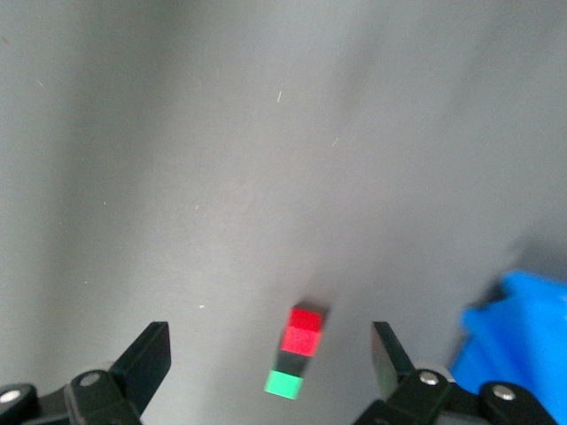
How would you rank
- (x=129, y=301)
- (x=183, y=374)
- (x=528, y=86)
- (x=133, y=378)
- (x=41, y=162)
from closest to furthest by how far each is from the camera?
(x=133, y=378) → (x=528, y=86) → (x=41, y=162) → (x=129, y=301) → (x=183, y=374)

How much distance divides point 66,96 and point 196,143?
142mm

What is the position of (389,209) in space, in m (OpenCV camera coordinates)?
(0.109, -0.005, 0.361)

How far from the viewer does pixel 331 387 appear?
17.55 inches

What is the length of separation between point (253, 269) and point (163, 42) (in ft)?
0.831

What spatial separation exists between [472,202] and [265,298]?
0.252 metres

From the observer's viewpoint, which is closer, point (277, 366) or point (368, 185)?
point (368, 185)

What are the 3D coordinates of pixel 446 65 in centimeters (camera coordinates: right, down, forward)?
(14.7, -13.6, 31.2)

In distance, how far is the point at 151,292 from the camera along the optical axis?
0.420 m

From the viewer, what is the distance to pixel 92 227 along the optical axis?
39.8cm

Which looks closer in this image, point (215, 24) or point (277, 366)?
point (215, 24)

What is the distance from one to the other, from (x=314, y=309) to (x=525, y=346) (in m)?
0.209

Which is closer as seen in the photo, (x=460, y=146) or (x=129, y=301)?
(x=460, y=146)

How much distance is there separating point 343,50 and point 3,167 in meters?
0.390

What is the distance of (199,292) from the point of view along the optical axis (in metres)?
0.414

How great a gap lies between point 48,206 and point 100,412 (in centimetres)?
38.6

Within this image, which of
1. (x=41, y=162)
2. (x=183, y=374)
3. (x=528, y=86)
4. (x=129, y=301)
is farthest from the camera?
(x=183, y=374)

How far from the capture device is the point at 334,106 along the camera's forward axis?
33.2cm

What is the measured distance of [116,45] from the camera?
12.99 inches

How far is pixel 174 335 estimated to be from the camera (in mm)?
439

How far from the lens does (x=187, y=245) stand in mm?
395

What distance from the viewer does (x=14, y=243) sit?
414 millimetres

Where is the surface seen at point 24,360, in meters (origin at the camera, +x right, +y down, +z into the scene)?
(-0.365, 0.205, 0.475)
